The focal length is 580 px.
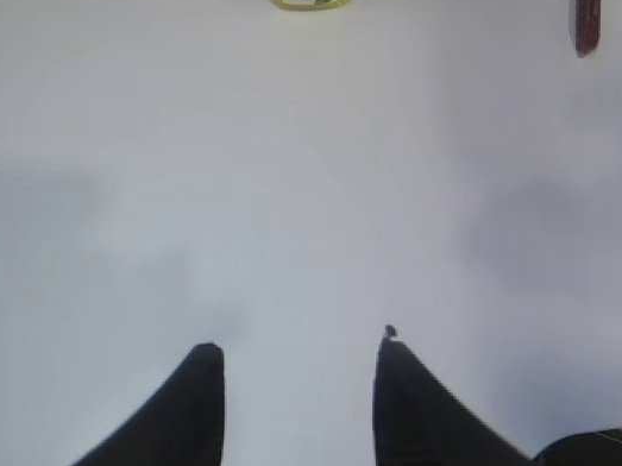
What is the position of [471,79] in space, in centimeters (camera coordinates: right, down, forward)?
(10.4, -10.0, 38.5)

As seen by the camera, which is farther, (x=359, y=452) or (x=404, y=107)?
(x=404, y=107)

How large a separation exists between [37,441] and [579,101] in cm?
38.8

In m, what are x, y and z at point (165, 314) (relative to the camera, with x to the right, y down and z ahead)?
(-0.087, 0.049, 0.349)

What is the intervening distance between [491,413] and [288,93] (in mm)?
230

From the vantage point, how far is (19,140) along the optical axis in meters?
0.37

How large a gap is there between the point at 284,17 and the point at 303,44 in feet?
0.08

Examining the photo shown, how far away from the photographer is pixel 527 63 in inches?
15.27

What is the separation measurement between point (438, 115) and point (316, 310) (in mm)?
147

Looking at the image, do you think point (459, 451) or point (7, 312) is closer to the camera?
point (459, 451)

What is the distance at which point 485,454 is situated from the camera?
7.9cm

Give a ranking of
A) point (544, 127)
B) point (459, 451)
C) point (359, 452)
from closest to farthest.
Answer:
1. point (459, 451)
2. point (359, 452)
3. point (544, 127)

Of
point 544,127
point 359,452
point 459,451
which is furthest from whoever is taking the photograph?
point 544,127

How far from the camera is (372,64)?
0.39 meters

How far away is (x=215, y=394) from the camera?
10.4 centimetres

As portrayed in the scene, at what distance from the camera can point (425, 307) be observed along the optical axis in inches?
13.83

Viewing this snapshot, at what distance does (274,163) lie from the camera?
371 mm

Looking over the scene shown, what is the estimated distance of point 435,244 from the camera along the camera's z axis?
0.36m

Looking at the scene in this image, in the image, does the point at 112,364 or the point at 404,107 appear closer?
the point at 112,364

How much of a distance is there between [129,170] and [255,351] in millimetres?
140

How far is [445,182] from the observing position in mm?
369

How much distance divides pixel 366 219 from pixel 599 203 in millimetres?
142

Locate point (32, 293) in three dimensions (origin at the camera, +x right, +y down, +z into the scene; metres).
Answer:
(-0.169, 0.036, 0.351)
